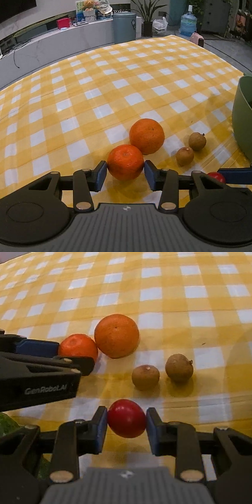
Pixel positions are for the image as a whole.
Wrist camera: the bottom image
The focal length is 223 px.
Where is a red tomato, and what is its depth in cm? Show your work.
Position in the image: (126, 417)
Endpoints: (126, 399), (126, 438)
Apparent size = 438 - 399 = 39 px
Real size ~ 2.6 cm
Distance = focal length * real size / apparent size = 223 * 2.6 / 39 = 14.9 cm
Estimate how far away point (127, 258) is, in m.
0.376
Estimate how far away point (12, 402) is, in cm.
11.1
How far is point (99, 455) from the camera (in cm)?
18.3
